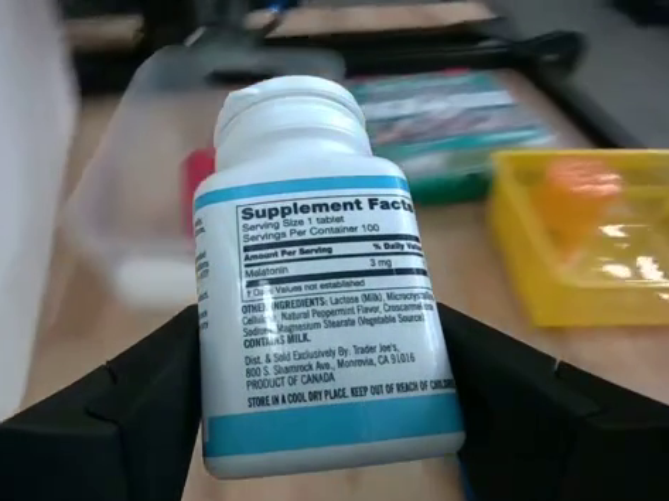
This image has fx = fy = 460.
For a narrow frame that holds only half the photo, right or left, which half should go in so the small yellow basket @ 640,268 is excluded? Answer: left
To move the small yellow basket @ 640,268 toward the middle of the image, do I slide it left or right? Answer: left
